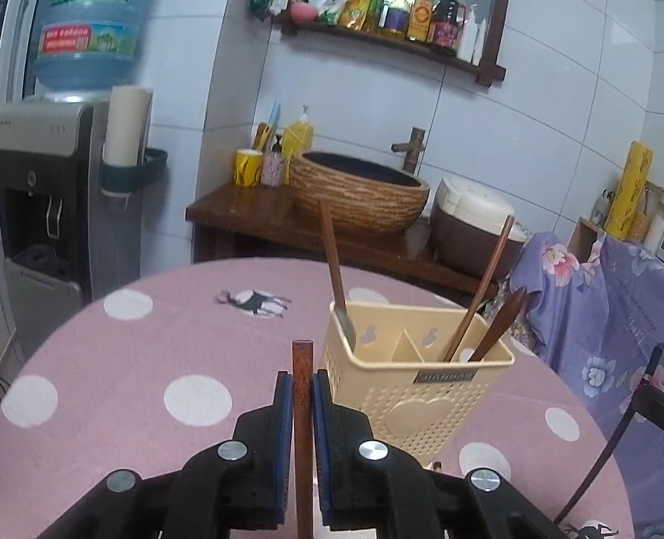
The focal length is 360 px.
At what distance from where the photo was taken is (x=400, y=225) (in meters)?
0.890

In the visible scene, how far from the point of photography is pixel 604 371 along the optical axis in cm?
81.5

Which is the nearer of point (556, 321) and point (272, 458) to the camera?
point (272, 458)

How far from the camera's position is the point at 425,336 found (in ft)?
0.994

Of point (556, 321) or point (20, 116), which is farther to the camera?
point (556, 321)

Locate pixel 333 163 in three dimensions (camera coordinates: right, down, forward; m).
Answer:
(0.008, -0.325, 1.074)

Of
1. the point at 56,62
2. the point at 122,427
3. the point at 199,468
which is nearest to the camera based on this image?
the point at 199,468

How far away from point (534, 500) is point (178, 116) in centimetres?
101.1

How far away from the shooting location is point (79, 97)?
565mm

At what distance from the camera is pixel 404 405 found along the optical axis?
24.0 cm

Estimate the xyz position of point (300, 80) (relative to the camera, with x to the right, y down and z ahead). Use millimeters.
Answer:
(-94, -637, 1092)

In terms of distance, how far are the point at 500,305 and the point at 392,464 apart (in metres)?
0.888

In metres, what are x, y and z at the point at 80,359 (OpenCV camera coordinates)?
(-0.281, 0.099, 0.324)

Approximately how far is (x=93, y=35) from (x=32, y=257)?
1.913 ft

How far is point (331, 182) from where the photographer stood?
81.2cm

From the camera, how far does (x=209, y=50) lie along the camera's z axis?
0.713 meters

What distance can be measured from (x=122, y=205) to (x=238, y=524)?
80.8cm

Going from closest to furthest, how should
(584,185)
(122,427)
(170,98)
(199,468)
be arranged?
(199,468) < (122,427) < (170,98) < (584,185)

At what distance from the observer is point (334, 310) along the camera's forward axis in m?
0.256

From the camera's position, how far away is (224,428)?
0.310 metres

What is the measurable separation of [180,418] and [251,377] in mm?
98

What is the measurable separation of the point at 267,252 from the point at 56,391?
69.0 cm

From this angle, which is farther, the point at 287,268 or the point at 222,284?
the point at 287,268
